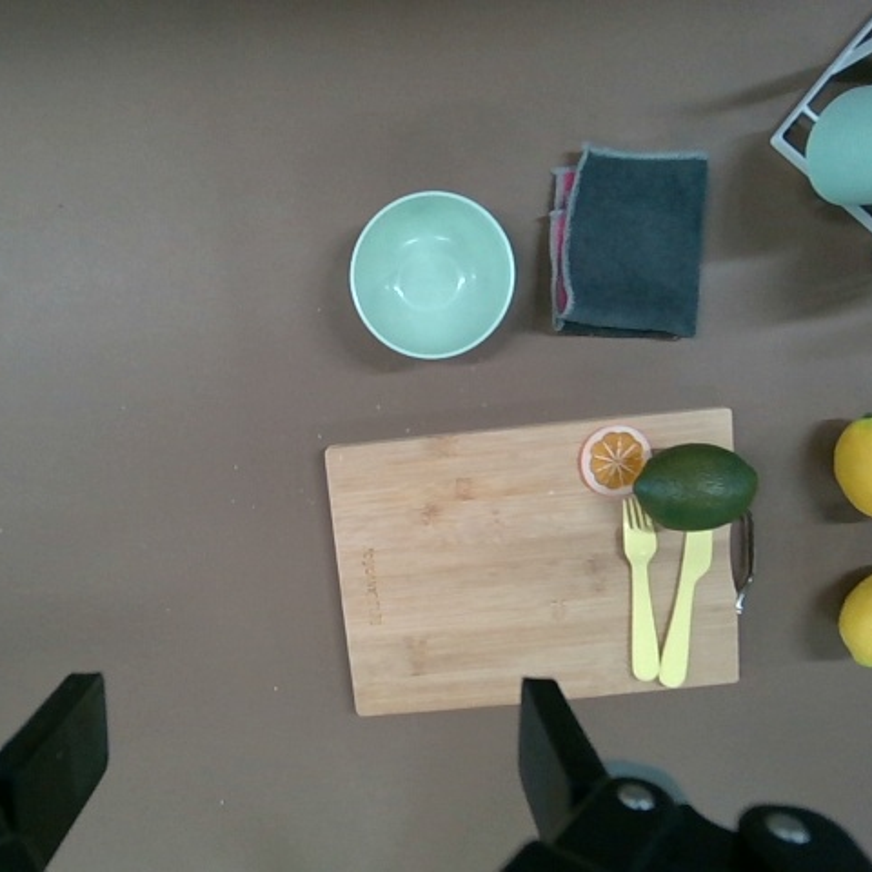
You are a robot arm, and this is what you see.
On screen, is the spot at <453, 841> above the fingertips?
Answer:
No.
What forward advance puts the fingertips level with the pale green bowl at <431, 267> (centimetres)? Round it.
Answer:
Roughly 41 cm ahead of the tips.
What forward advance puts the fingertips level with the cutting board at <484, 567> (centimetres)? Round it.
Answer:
Roughly 41 cm ahead of the tips.
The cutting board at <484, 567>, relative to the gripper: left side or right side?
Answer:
For the cutting board at <484, 567>, it's right.
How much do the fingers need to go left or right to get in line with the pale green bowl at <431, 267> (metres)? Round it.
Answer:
Something like 0.07 m right.
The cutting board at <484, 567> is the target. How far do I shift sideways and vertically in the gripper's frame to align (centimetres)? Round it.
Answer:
It's 11 cm right and 10 cm down in the gripper's frame.
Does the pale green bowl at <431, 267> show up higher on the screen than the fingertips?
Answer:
Yes.
